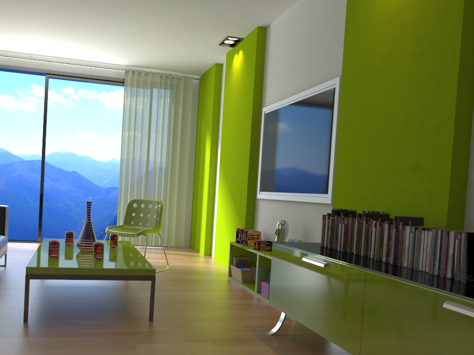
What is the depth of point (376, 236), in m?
2.59
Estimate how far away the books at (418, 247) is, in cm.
225.0
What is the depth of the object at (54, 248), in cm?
345.9
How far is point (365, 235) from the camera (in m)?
2.63
